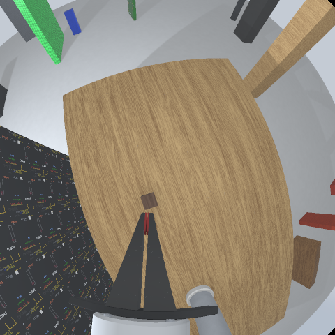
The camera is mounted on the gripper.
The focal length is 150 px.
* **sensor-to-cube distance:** 34.4 centimeters
